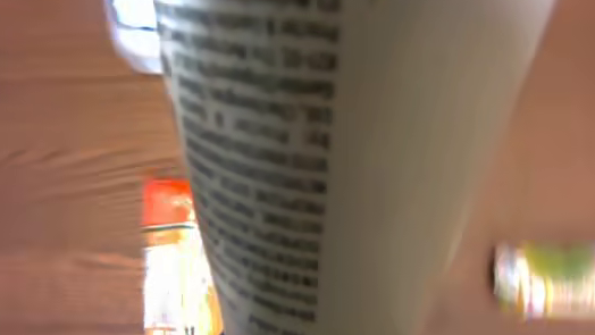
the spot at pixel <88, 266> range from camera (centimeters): 42.4
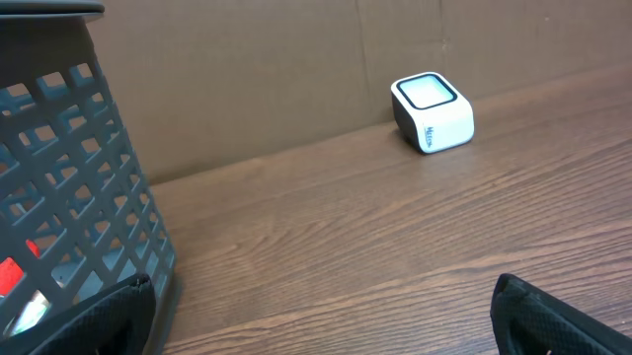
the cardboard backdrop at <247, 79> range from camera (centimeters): 57.7
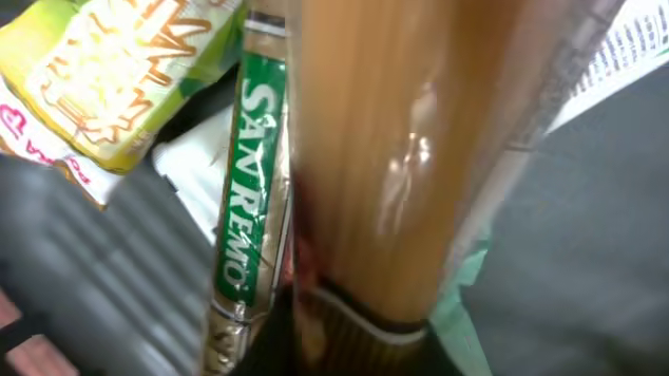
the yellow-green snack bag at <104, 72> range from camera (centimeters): 8.2
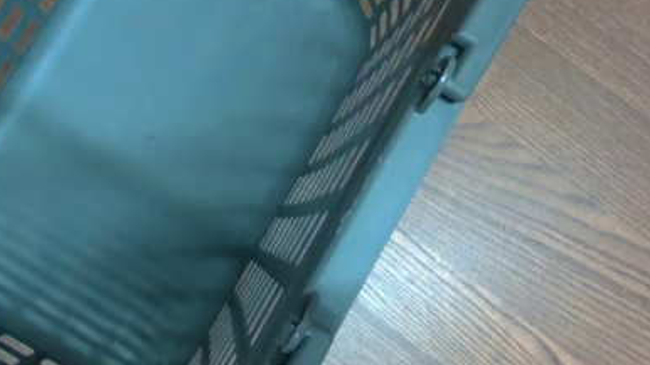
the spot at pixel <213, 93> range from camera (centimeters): 44.1
